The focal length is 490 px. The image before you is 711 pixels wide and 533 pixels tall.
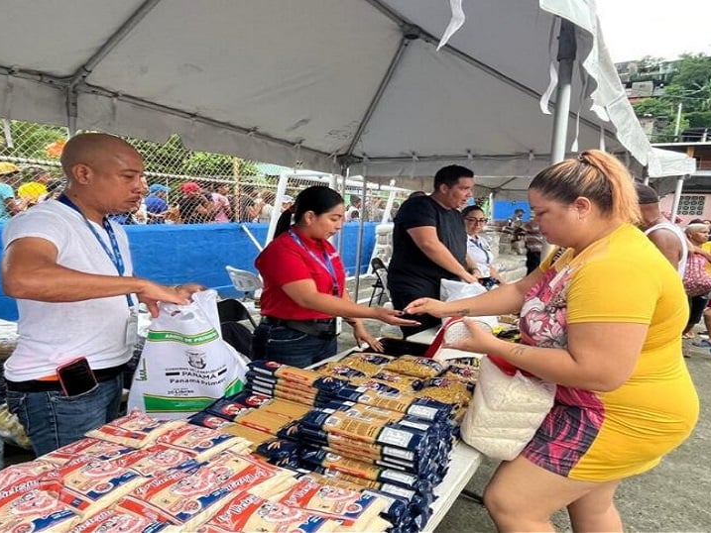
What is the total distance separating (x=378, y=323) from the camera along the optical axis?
7.50 metres

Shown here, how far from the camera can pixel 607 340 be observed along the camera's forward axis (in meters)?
1.28

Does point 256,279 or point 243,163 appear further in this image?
point 243,163

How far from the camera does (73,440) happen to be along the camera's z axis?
1711mm

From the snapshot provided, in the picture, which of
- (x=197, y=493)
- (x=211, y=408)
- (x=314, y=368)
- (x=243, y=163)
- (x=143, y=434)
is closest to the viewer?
(x=197, y=493)

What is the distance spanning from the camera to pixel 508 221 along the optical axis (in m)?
14.9

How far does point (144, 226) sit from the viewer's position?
704cm

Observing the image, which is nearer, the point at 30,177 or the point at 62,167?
the point at 62,167

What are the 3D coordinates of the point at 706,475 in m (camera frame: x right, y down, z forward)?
(2.47, 1.47, 3.47)

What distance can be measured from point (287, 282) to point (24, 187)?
213 inches

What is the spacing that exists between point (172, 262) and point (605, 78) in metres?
6.77

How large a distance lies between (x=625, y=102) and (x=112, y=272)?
2179 mm

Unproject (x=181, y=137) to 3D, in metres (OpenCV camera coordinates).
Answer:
(-1.27, -0.95, 3.55)

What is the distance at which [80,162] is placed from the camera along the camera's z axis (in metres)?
1.70

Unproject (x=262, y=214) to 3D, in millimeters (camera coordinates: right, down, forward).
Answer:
(-1872, -1044, 9724)

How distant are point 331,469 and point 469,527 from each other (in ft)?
5.55

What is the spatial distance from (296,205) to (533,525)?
1.75m

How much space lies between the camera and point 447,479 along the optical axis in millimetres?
1488

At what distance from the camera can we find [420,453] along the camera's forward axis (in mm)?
1326

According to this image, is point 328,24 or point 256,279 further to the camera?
point 256,279

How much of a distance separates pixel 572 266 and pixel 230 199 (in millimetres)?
8274

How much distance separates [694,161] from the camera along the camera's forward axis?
16.4 feet

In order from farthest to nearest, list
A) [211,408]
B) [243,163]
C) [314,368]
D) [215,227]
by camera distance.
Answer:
[243,163] → [215,227] → [314,368] → [211,408]
